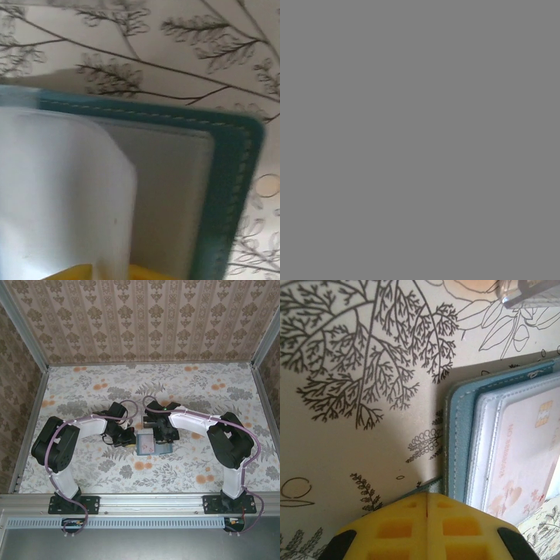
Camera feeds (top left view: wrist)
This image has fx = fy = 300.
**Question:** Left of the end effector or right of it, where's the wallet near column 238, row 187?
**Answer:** In the photo, the wallet near column 238, row 187 is found to the right of the gripper.

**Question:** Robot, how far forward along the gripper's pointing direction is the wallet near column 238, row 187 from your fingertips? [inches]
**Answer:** Depth-wise, along the approach, the wallet near column 238, row 187 lies in front of the fingers by 0.5 inches.

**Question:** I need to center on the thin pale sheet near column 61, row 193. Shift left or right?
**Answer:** Relative to the gripper, the thin pale sheet near column 61, row 193 is on the left.

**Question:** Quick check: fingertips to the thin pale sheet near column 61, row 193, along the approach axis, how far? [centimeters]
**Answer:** Along where the gripper points, the separation between its tips and the thin pale sheet near column 61, row 193 is 1.3 centimeters.

